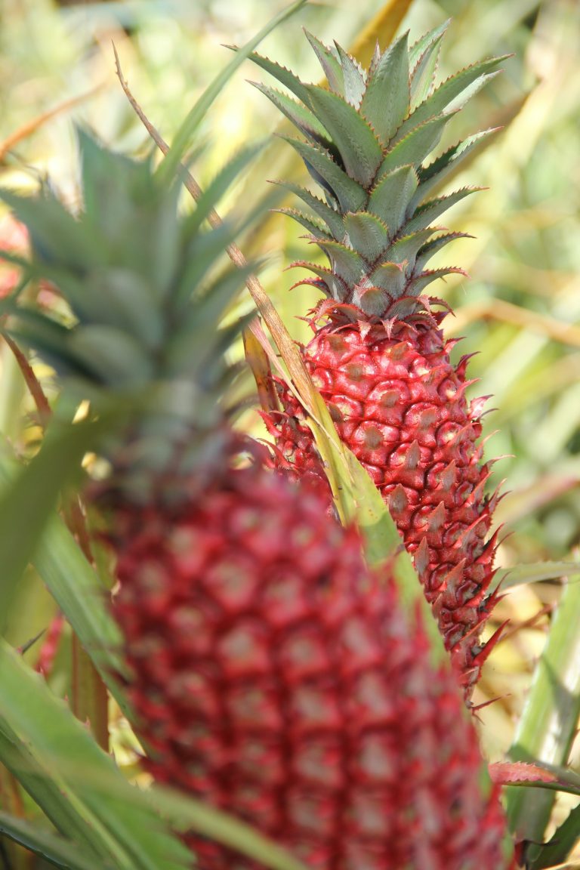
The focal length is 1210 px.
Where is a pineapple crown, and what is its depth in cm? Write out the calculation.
Position in the image: (377, 171)
Edge pixels: (371, 316), (382, 53)
Apparent size = √((382 - 371)² + (316 - 53)²) = 263 px
Real size ≈ 12.0 cm
Depth = focal length · real size / apparent size = 1210 · 12.0 / 263 = 55.2 cm
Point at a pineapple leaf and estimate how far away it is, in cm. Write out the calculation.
Position in the image: (388, 92)
Edge pixels: (381, 143), (404, 33)
Apparent size = √((404 - 381)² + (143 - 33)²) = 112 px
Real size ≈ 5.0 cm
Depth = focal length · real size / apparent size = 1210 · 5.0 / 112 = 54.0 cm
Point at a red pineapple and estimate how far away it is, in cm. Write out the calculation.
Position in the image: (395, 318)
Edge pixels: (337, 46), (468, 693)
Apparent size = √((468 - 337)² + (693 - 46)²) = 660 px
Real size ≈ 30.0 cm
Depth = focal length · real size / apparent size = 1210 · 30.0 / 660 = 55.0 cm
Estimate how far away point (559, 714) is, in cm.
56.8
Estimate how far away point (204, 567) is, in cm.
37.5
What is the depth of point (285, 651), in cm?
37.9
